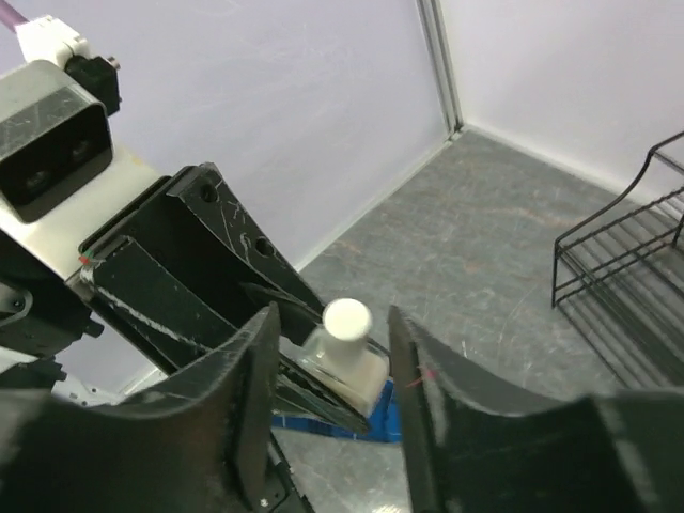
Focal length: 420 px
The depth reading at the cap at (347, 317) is 141 mm.
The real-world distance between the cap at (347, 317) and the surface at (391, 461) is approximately 540 mm.
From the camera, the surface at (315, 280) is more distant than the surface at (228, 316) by 649 mm.
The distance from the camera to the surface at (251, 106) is 712 mm.
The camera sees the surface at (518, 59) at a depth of 719 mm.
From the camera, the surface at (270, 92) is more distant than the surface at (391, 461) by 118 mm.
